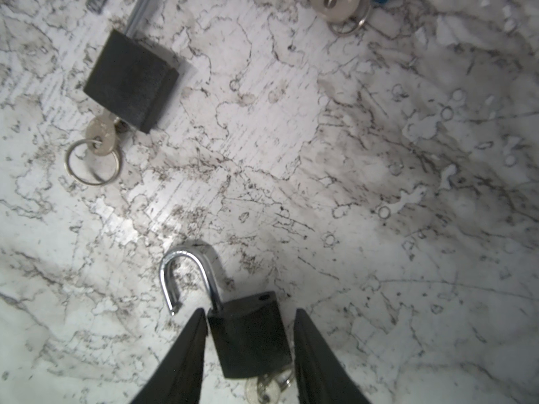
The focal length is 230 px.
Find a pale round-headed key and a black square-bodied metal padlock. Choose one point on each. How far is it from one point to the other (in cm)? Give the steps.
Pale round-headed key: at (101, 129), depth ~ 9.8 cm
Black square-bodied metal padlock: at (132, 79), depth ~ 9.1 cm
Difference in the image plane ~ 2.4 cm
Depth difference = 9.8 - 9.1 = 0.7 cm
Distance = sqrt(difference in the image plane**2 + depth difference**2) = sqrt(2.4**2 + 0.7**2) = 2.5 cm
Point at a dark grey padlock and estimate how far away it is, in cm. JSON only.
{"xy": [247, 327], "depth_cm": 9.4}
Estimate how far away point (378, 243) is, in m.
0.102
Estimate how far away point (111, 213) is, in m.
0.108
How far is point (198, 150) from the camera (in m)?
0.104
